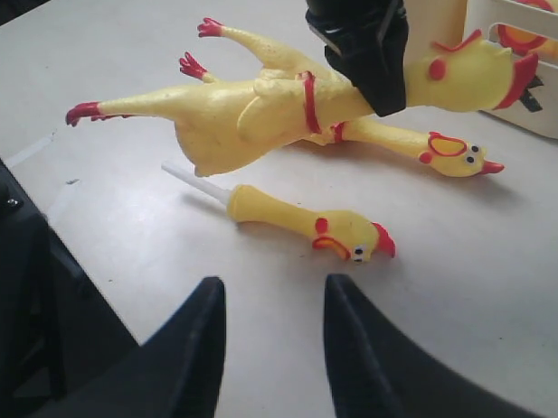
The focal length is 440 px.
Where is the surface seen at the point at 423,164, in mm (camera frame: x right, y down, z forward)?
(155, -48, 480)

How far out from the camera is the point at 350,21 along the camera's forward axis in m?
0.253

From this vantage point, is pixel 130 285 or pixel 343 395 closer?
pixel 343 395

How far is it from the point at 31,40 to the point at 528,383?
33.51 inches

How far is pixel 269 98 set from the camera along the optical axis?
0.300 metres

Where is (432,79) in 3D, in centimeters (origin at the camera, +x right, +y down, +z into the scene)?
(9.7, -8.2, 28.0)

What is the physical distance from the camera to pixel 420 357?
3.14 inches

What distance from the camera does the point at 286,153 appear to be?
51.7cm

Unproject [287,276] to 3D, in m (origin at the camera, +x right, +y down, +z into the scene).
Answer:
(0.008, 0.064, 0.425)

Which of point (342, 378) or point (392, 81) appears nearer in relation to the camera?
point (342, 378)

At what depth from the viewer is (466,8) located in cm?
50.0

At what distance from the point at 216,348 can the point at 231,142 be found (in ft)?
0.751

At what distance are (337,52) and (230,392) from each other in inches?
10.92

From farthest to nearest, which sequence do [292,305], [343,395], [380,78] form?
[292,305], [380,78], [343,395]

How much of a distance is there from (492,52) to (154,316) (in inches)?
13.72

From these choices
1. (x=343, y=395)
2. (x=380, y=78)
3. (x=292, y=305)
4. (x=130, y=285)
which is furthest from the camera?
(x=130, y=285)

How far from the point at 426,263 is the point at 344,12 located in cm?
24.8

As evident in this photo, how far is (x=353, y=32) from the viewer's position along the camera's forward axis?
0.254 meters

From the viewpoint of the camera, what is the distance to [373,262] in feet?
1.379

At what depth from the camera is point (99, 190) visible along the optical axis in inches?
20.71

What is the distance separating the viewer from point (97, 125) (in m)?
0.596

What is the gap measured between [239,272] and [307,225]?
0.082m

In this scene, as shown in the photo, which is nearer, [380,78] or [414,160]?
[380,78]
